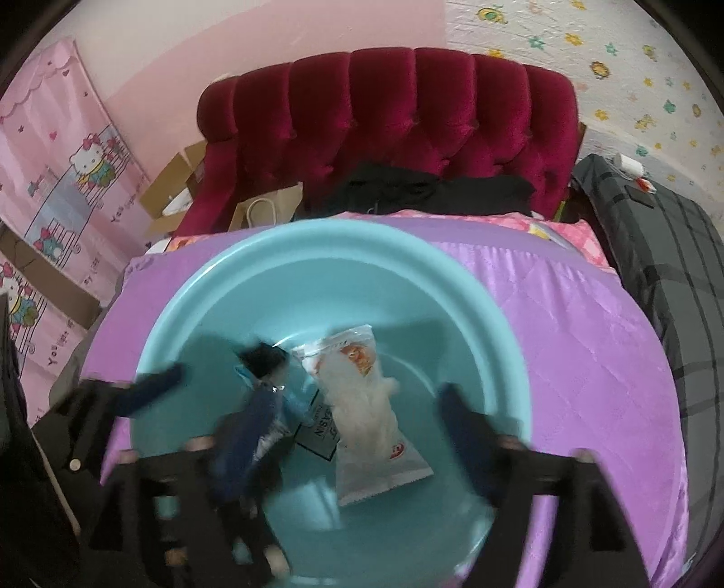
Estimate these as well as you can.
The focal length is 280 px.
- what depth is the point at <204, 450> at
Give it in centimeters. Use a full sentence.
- The z-distance from the camera to the point at <204, 450> is 7.2 cm.
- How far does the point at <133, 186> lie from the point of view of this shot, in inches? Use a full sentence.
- The distance between the lens and the point at <133, 186> is 35.3 in.
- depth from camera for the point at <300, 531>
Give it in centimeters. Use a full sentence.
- From the lens, the point at <300, 531> is about 16.7 cm away.
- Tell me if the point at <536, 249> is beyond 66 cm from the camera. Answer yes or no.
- no
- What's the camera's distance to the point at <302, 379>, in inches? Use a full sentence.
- The distance between the lens and the point at <302, 379> is 8.7 in.
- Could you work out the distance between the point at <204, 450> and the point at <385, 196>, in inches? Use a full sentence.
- The vector from the point at <204, 450> to the point at <385, 196> has a length of 26.3 in.
